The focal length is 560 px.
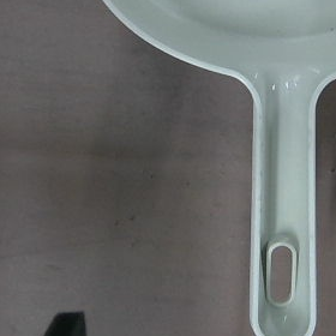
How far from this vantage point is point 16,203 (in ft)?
1.166

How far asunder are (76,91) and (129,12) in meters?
0.083

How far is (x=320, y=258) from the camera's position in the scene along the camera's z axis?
348 millimetres

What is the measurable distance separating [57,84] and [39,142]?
0.037 metres

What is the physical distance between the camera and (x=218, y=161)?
1.102 ft

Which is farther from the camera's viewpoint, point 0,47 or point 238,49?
point 0,47

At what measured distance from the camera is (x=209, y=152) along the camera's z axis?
335mm

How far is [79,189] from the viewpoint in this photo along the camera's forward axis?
0.349 metres

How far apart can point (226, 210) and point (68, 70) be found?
0.127 metres

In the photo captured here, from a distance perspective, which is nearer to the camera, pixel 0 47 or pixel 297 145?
pixel 297 145

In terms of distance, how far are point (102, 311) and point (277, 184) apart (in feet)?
0.551

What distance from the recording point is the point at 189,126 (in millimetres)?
331

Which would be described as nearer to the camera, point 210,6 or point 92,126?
point 210,6

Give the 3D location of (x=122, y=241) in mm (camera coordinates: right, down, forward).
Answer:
(-28, 46, 357)

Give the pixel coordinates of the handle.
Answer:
[283, 232]

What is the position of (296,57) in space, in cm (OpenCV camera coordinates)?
(6.5, -5.6, 27.6)

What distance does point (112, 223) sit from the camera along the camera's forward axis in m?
0.354

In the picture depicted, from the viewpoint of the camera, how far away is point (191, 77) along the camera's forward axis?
1.058 feet
